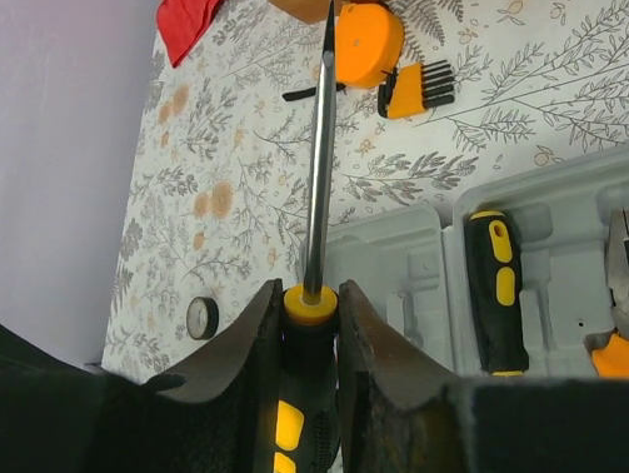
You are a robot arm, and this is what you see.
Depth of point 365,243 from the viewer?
roughly 0.341m
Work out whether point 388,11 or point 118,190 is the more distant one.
point 118,190
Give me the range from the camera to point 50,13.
roughly 0.640m
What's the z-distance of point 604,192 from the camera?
roughly 0.230m
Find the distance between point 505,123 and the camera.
roughly 0.281m
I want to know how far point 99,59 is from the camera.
roughly 0.683m
